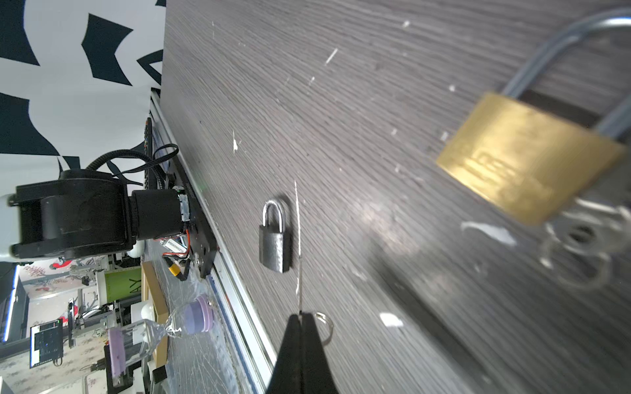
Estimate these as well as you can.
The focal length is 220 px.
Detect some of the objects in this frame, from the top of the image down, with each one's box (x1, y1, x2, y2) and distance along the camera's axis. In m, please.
brass padlock: [437, 8, 631, 225]; 0.066 m
small silver padlock: [259, 199, 291, 273]; 0.164 m
cardboard box: [141, 261, 169, 368]; 0.506 m
clear plastic bottle: [108, 296, 216, 377]; 0.225 m

